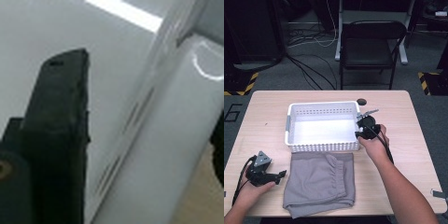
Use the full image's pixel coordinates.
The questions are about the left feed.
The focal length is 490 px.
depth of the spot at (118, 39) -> 18.3 centimetres
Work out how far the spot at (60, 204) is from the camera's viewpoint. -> 7.8 centimetres
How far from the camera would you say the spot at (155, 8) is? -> 18.5 centimetres
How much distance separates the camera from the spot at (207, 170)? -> 16.5 centimetres
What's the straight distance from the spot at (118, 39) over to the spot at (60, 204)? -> 11.3 centimetres
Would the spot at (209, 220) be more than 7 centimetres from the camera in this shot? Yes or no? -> Yes
